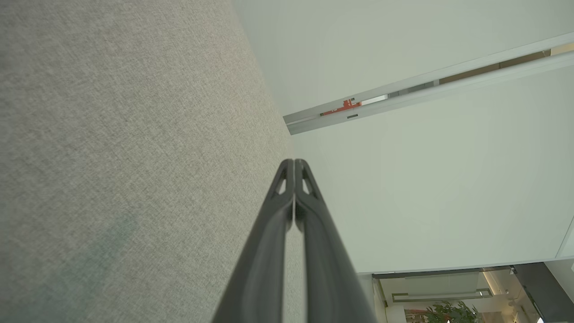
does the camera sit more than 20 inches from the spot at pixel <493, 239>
Yes
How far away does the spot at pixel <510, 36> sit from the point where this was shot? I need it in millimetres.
531 millimetres or so.
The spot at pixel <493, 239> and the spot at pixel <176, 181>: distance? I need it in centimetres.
That's roughly 129 centimetres.
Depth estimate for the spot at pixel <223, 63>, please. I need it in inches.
I'd say 10 inches.
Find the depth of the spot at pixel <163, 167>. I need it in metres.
About 0.16 metres.
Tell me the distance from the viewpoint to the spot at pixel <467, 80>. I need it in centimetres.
That's 61 centimetres.
